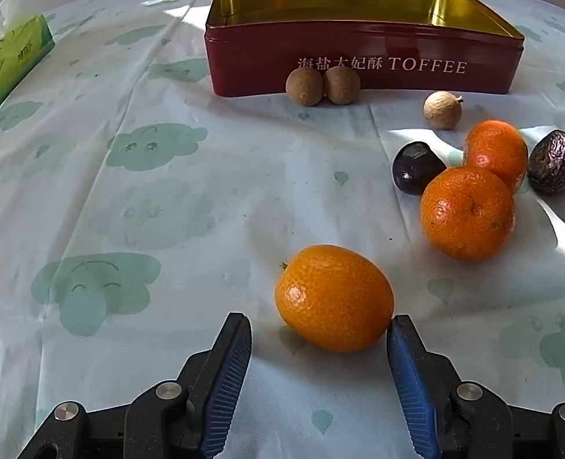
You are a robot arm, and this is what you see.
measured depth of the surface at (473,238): 12.6 cm
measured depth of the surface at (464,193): 12.7 cm
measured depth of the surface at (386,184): 17.4 cm
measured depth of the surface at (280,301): 12.0 cm
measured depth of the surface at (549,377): 10.9 cm
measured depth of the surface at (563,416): 5.4 cm
